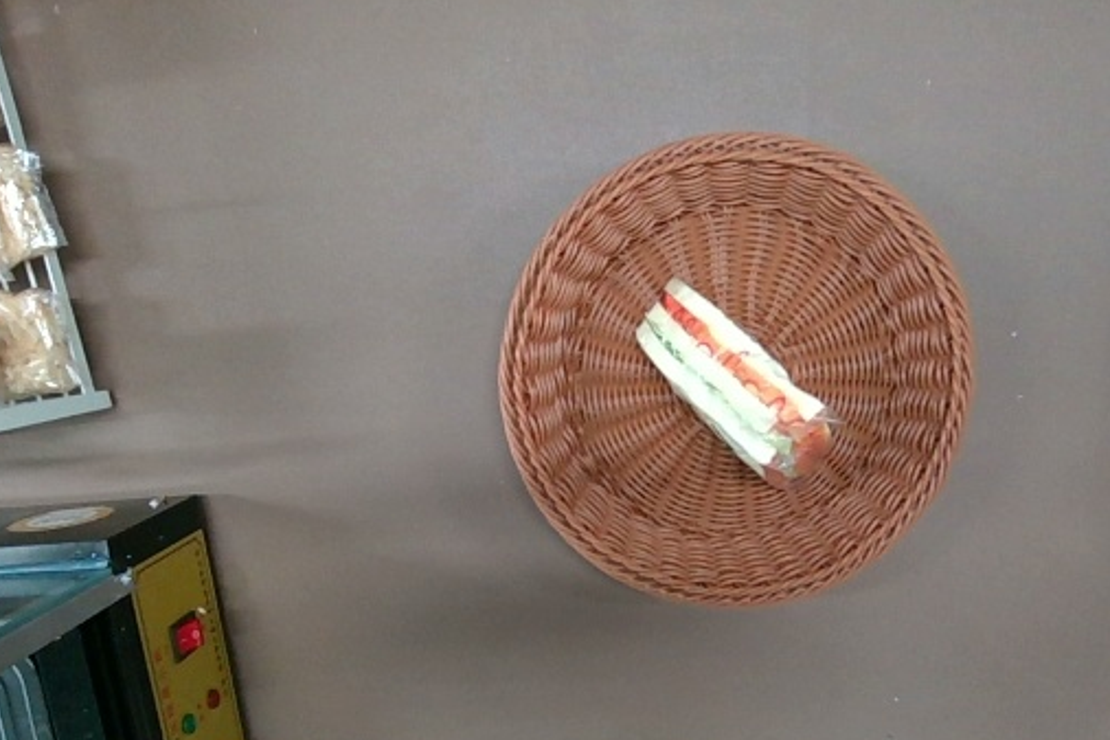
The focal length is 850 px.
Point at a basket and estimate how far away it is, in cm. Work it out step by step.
Pixel: (812, 253)
Edges: (501, 370), (970, 370)
Apparent span = 970 - 501 = 469 px
Physical span ≈ 29.0 cm
Depth = focal length × physical span / apparent span = 850 × 29.0 / 469 = 52.6 cm
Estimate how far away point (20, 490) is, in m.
0.613
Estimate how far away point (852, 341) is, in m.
0.566
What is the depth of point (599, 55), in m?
0.540
